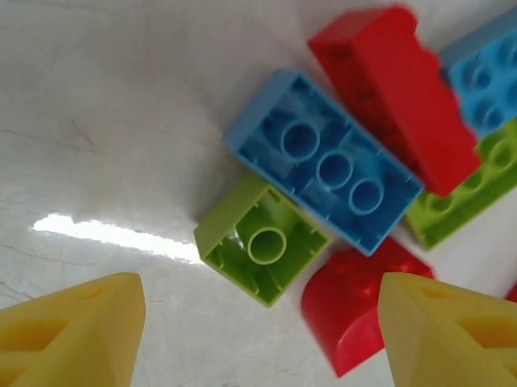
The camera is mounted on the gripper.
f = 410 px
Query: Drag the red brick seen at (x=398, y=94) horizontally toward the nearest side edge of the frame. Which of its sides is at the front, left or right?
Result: right
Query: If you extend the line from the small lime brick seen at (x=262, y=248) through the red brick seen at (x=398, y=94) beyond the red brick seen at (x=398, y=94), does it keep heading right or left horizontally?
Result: right
